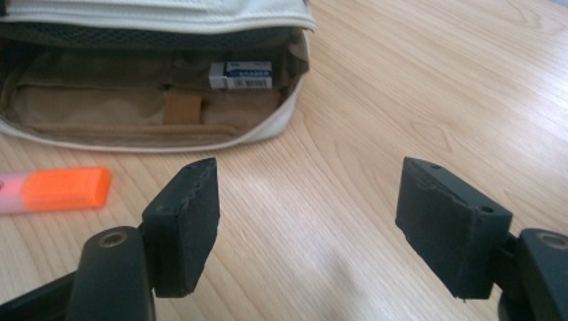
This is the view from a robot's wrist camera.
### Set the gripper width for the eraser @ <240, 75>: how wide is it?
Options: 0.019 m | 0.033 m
0.019 m

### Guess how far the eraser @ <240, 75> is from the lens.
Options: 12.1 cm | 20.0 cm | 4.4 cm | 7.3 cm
20.0 cm

